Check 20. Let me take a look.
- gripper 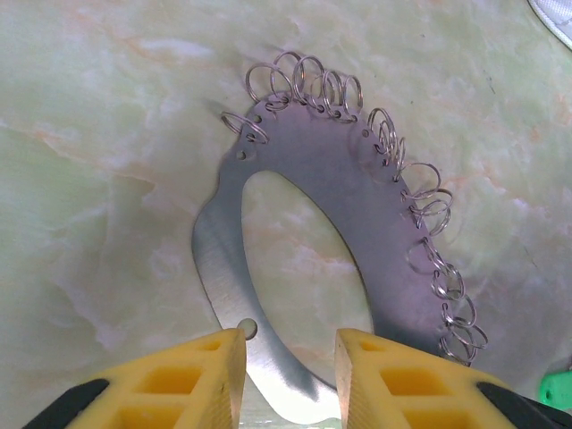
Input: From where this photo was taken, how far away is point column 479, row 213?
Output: Looks like 8.7 inches.
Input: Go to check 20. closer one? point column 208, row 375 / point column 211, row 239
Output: It's point column 208, row 375.
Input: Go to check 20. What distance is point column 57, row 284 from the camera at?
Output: Roughly 4.8 inches from the viewpoint.
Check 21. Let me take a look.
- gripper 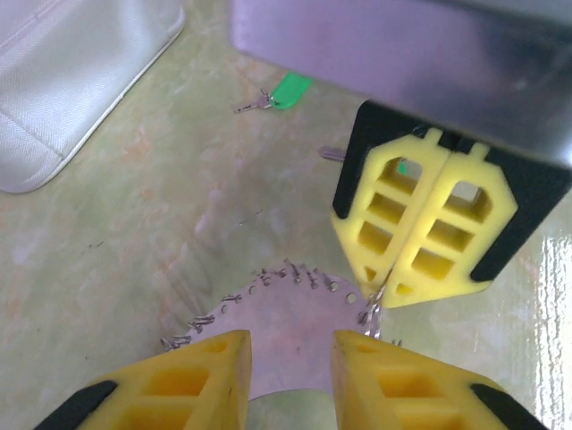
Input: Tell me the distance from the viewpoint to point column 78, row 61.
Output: Point column 78, row 61 sits about 11.1 inches away.
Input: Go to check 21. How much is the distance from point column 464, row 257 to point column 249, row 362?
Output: Close to 2.6 inches.
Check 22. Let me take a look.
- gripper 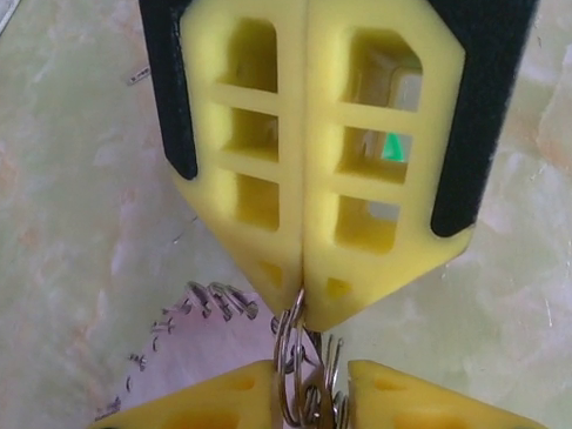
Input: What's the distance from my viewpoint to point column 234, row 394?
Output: The camera is 3.0 inches from point column 234, row 394.
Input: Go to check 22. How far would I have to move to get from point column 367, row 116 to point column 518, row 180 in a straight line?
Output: 5.3 inches
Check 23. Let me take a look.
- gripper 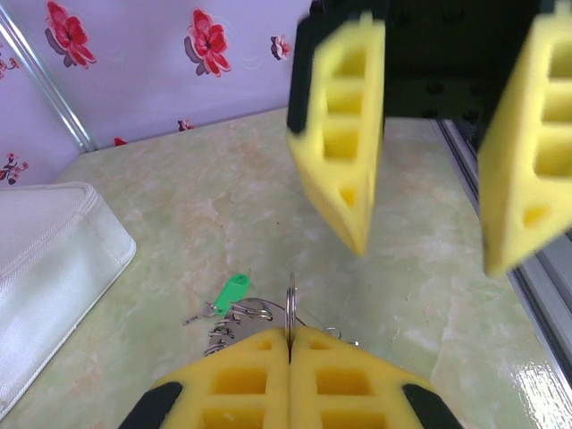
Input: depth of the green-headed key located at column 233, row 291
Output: 12.9 inches, roughly.
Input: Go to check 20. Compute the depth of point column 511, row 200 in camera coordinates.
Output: Estimated at 9.3 inches.
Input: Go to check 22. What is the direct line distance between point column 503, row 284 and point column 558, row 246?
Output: My estimate is 0.9 inches.
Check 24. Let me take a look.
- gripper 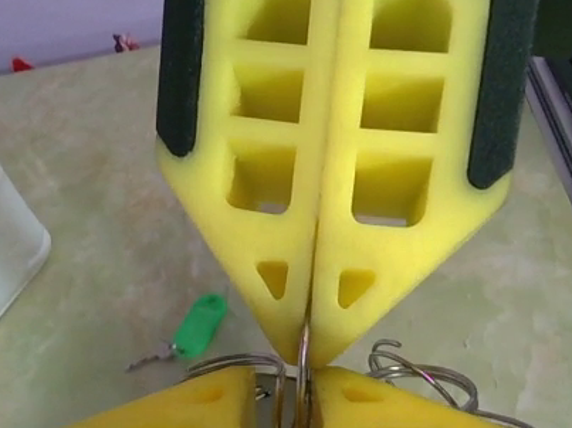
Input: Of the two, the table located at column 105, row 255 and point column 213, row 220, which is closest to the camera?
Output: I'd say point column 213, row 220.
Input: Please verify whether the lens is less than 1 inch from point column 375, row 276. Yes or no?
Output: No
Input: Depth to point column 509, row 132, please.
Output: I'd say 2.9 inches.
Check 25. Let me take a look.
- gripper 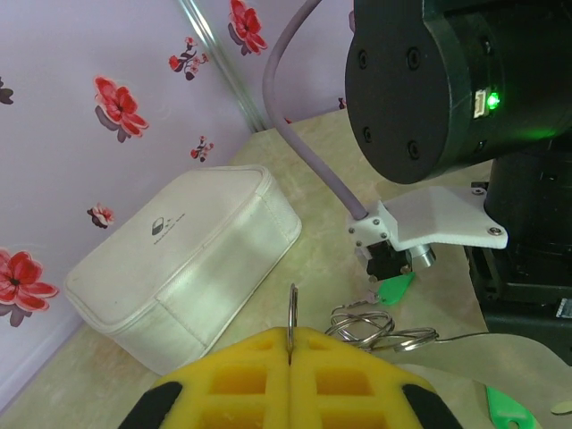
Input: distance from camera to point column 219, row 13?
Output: About 29.8 inches from the camera.
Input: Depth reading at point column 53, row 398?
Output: 17.1 inches from the camera.
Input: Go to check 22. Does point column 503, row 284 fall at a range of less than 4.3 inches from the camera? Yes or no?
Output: No
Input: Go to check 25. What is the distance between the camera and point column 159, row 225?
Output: Estimated at 17.6 inches.
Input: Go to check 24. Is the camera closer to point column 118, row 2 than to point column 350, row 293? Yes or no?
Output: No
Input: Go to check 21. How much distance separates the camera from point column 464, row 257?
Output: I'd estimate 3.8 inches.
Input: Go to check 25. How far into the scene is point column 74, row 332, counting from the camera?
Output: Roughly 21.8 inches.
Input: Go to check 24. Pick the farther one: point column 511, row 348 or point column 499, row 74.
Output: Point column 511, row 348 is the more distant one.
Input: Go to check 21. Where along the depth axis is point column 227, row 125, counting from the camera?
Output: About 11.1 inches from the camera.
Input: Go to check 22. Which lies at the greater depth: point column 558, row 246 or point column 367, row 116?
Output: Point column 558, row 246 is the farther one.
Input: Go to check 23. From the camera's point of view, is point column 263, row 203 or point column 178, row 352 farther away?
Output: The farther one is point column 263, row 203.
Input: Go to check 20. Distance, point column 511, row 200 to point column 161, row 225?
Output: ~8.8 inches
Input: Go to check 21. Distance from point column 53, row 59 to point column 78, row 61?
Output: Around 0.8 inches.
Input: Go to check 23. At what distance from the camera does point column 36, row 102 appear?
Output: The depth is 28.0 inches.
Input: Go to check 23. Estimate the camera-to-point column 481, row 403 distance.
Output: Around 8.1 inches.
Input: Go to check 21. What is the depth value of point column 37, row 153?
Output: About 11.1 inches.
